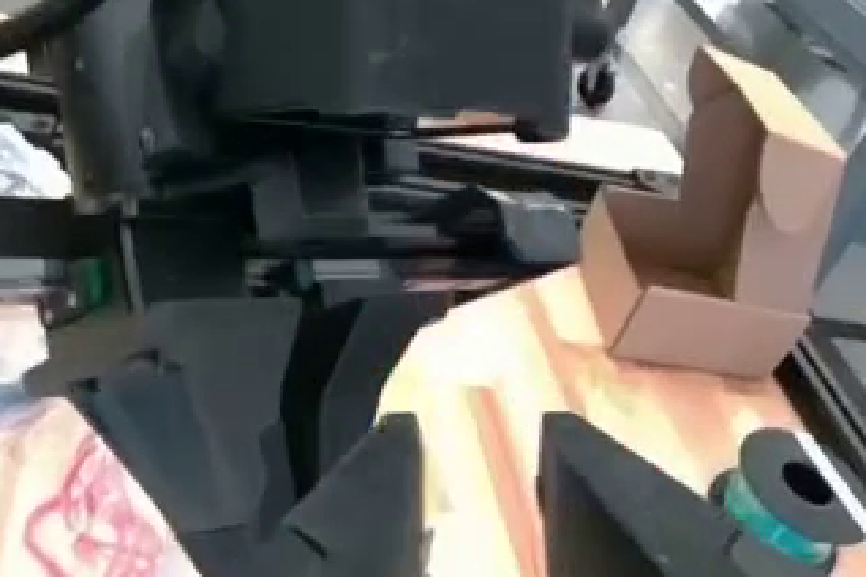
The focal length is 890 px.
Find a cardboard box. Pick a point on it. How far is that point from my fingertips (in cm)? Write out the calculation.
Where the fingertips would meet: pixel (495, 460), depth ≈ 10.9 cm
Cardboard box: pixel (698, 262), depth ≈ 56.9 cm
Ahead = object depth − fingertip depth = 56.9 − 10.9 = 46.0 cm
Right of the fingertips ≈ 17.5 cm
Down from the fingertips ≈ -4.9 cm
Straight-line distance = √(ahead² + right² + down²) = √(46.0² + 17.5² + (-4.9)²) = 49.5 cm
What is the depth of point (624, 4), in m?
2.448
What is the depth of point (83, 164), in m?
0.169
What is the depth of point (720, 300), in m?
0.483
